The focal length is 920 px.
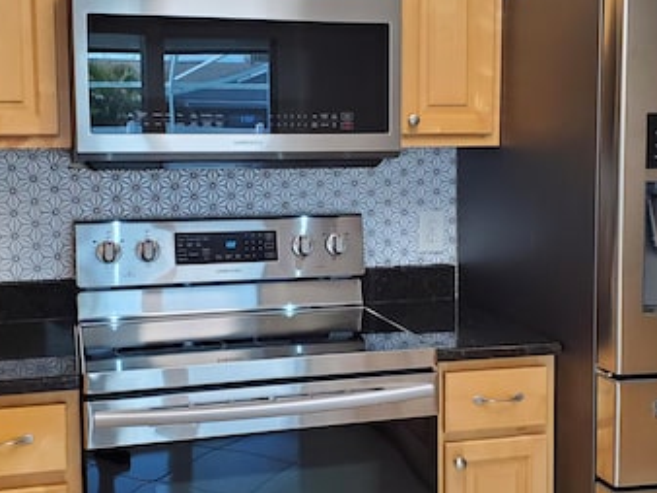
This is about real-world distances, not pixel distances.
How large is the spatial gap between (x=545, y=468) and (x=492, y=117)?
34.6 inches

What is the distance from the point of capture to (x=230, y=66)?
6.78 feet

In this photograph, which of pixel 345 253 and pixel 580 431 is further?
pixel 345 253

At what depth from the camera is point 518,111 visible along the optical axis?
2.27 meters

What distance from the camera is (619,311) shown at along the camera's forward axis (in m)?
1.92

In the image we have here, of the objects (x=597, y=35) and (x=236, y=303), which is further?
(x=236, y=303)

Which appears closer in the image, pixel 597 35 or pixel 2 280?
pixel 597 35

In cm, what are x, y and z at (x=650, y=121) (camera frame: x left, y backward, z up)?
(-67, -188, 26)

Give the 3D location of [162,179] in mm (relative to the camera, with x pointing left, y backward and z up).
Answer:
(439, -2425, 178)

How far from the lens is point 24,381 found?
1.83 metres

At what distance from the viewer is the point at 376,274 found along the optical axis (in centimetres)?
260

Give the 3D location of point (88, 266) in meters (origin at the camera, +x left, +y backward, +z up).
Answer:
(0.61, -2.35, -0.05)

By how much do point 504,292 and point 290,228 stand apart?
0.59m

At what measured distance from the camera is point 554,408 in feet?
7.09

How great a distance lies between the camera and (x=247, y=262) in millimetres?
2447

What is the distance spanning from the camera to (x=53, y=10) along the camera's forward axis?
2065mm

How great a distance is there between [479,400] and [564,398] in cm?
20

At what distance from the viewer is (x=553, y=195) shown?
2130 mm

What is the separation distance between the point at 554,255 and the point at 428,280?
1.88 ft

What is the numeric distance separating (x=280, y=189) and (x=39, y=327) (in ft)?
2.36

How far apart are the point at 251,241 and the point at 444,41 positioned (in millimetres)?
723
